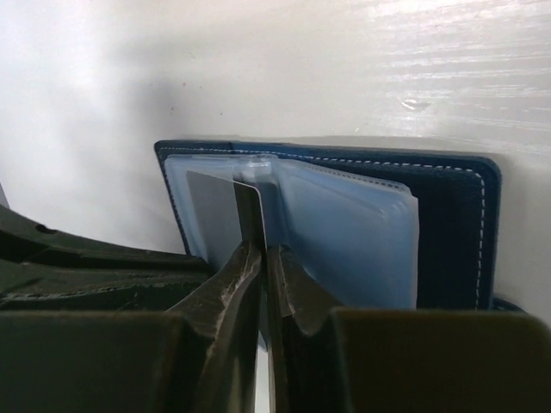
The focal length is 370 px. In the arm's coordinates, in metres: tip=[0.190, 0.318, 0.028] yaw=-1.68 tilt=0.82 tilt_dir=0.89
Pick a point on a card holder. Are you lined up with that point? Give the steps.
Card holder: pixel (452, 181)
Where the gripper would land if lowered vertically: (264, 250)
Gap right in the picture ~ 0.059 m
Gap up in the picture ~ 0.045 m
Picture right, in the arm's axes = (cos(yaw), sin(yaw)) = (cos(-1.68), sin(-1.68)) = (-0.109, -0.994)
Picture up, in the arm's axes = (-sin(yaw), cos(yaw)) = (0.994, -0.109)
Move = gap right * picture right + gap up * picture up = 0.059 * (-0.109, -0.994) + 0.045 * (0.994, -0.109) = (0.038, -0.064) m
New position = tip + move = (0.190, 0.318) + (0.038, -0.064) = (0.228, 0.254) m
Length of the move = sqrt(0.038**2 + (-0.064)**2) = 0.074 m
Lined up (within 0.02 m)? 0.074 >= 0.02, so no
